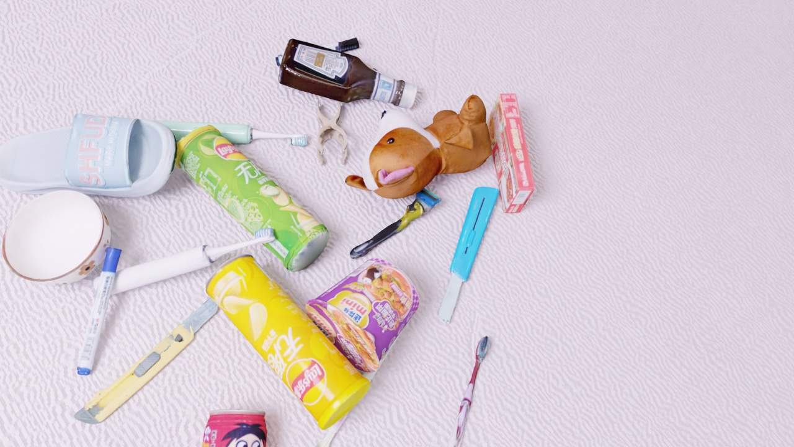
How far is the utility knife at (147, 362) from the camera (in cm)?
65.9
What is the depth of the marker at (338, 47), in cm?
85.8
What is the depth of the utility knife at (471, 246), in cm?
75.6
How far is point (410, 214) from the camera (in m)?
0.744
